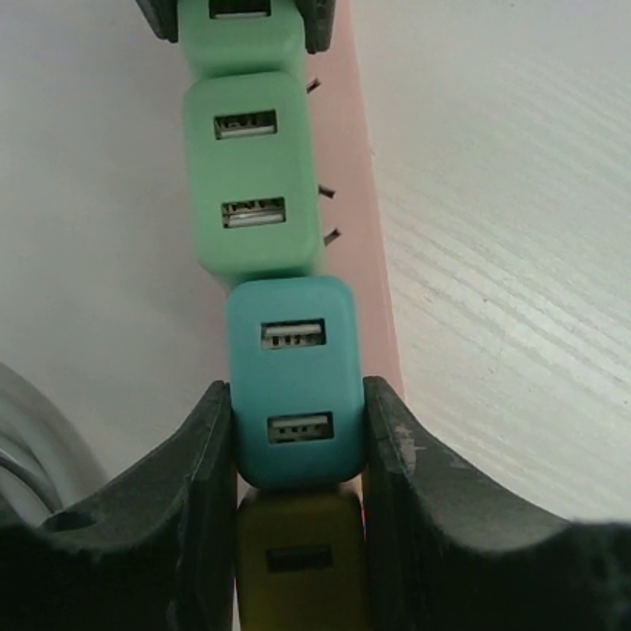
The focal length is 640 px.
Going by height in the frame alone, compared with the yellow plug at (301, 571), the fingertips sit higher.
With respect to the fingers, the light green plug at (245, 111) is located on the left.
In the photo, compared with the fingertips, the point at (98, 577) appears lower.
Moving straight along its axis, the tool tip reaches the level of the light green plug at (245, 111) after 2.8 cm.
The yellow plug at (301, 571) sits 11.9 cm from the camera.
